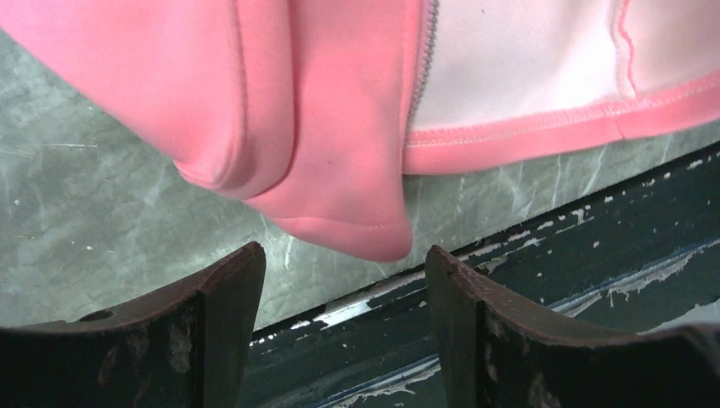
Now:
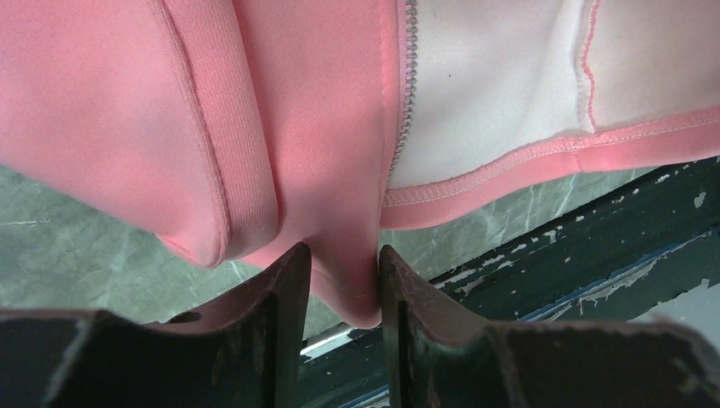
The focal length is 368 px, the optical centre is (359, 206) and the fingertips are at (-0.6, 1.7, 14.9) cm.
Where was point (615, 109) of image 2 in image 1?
[657, 72]
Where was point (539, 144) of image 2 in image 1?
[576, 109]
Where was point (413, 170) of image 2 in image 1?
[438, 111]
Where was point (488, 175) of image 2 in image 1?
[521, 129]
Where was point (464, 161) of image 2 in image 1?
[493, 109]
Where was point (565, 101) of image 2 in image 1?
[602, 67]
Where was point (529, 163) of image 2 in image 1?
[565, 127]
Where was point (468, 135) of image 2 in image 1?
[496, 83]
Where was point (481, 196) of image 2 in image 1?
[513, 151]
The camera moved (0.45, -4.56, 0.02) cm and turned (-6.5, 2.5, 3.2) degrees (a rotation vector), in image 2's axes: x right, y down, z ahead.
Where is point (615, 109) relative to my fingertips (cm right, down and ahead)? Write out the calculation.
Match in image 1: (657, 72)
Lens distortion: small
With the camera's turn undone = (657, 72) rotated by (6.5, -2.5, -3.2) degrees = (636, 11)
Disparity in y = 11 − 109 = -98 px
Pixels from centre = 11 − 206 = -195 px
Depth = (focal length × move down − pixels from centre × move ahead) / disparity = (368 × (-4.56) − (-195) × 0.02) / (-98) = (-1678.08 − (-3.9)) / (-98) = -1674.18 / (-98) = 17.1 cm
Right of the camera ≈ 12.1 cm
Down from the camera ≈ -4.6 cm
Offset = (right, down, depth) − fingertips = (12.1, -4.6, 17.1) − (-0.6, 1.7, 14.9) = (12.7, -6.3, 2.2) cm
Between the fingers? no
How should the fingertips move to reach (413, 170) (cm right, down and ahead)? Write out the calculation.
Match in image 1: (438, 111)
Lens distortion: small
With the camera's turn undone = (438, 111) rotated by (6.5, -2.5, -3.2) degrees = (417, 62)
Disparity in y = 62 − 170 = -108 px
Pixels from centre = 62 − 206 = -144 px
Depth = (focal length × move down − pixels from centre × move ahead) / disparity = (368 × (-4.56) − (-144) × 0.02) / (-108) = (-1678.08 − (-2.88)) / (-108) = -1675.2 / (-108) = 15.5 cm
Right of the camera = (x − centre x) × depth / focal length = (413 − 359) × 15.5 / 368 = 2.3 cm
Down from the camera = (y − centre y) × depth / focal length = (170 − 206) × 15.5 / 368 = -1.5 cm
Offset = (right, down, depth) − fingertips = (2.3, -1.5, 15.5) − (-0.6, 1.7, 14.9) = (2.9, -3.2, 0.6) cm
Between the fingers? no
